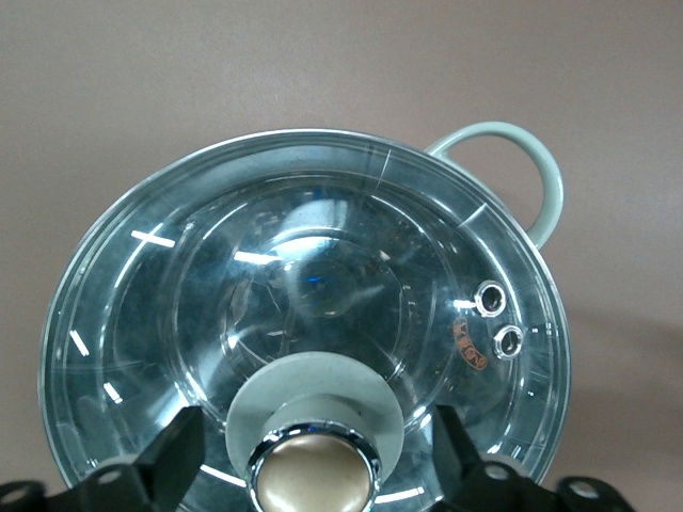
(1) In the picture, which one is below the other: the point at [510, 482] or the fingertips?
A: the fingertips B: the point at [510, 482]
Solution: B
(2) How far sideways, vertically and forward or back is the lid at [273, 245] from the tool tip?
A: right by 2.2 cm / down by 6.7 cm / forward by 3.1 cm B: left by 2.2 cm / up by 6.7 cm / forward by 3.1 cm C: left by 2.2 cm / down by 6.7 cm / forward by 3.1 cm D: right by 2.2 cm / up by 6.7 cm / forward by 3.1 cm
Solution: B
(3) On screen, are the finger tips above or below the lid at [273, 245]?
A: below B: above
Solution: A
